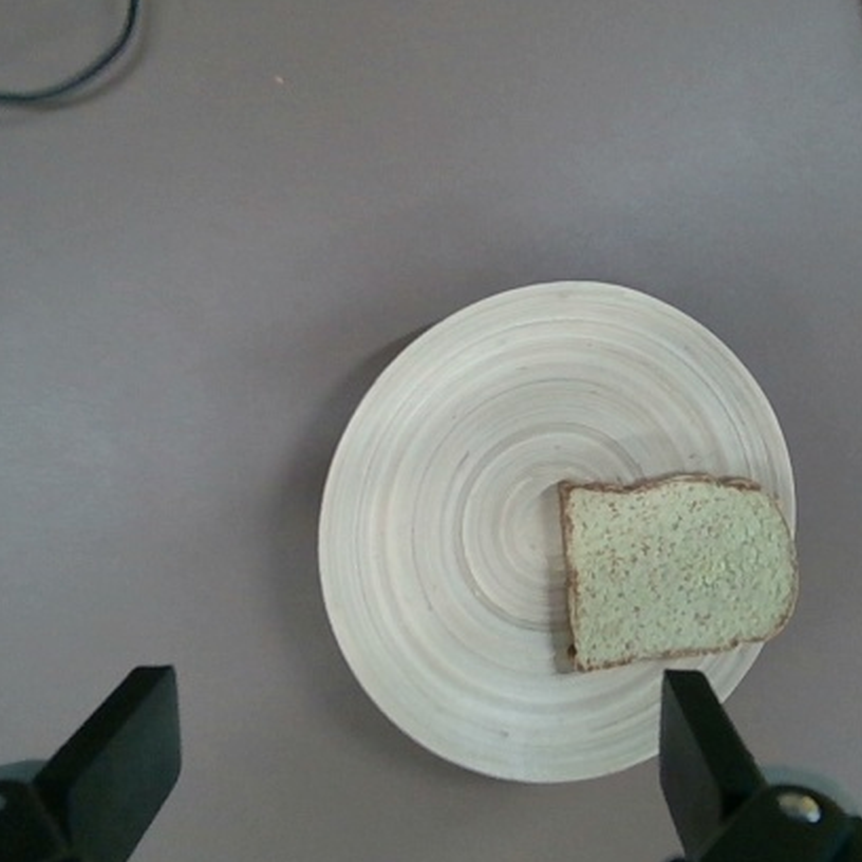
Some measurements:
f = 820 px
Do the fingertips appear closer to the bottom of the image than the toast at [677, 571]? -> yes
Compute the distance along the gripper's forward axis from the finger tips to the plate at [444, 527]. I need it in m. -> 0.332 meters
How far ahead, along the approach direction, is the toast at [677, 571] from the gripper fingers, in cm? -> 34.1 centimeters
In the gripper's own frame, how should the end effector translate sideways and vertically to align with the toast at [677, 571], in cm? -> right: 13.8 centimeters, then down: 6.9 centimeters
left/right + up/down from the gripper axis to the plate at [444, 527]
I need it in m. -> left: 0.007 meters, then down: 0.039 meters
